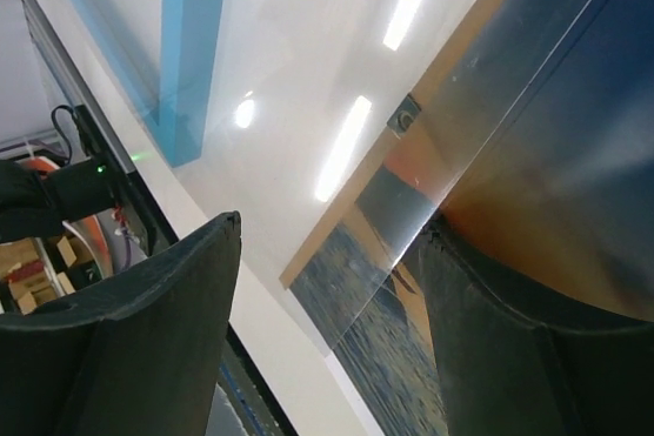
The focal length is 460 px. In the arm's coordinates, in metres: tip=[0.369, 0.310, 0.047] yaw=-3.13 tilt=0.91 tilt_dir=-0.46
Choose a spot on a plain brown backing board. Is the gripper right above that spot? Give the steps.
Plain brown backing board: at (466, 37)
Where the gripper would land: (383, 198)
Error right in the image: about 0.026 m
Error up in the image: about 0.061 m
Image right, in the arm's axes = (cos(yaw), sin(yaw)) = (cos(-3.13), sin(-3.13)) = (-1.000, -0.012)
Image up, in the arm's axes = (-sin(yaw), cos(yaw)) = (0.012, -1.000)
Move = error right * image right + error up * image up = 0.026 * (-1.000, -0.012) + 0.061 * (0.012, -1.000) = (-0.025, -0.061) m
Goal = tip + move = (0.369, 0.310) + (-0.025, -0.061) = (0.344, 0.249) m
Length of the move = sqrt((-0.025)^2 + (-0.061)^2) = 0.066 m
Lined up (within 0.02 m)? 0.066 >= 0.02, so no
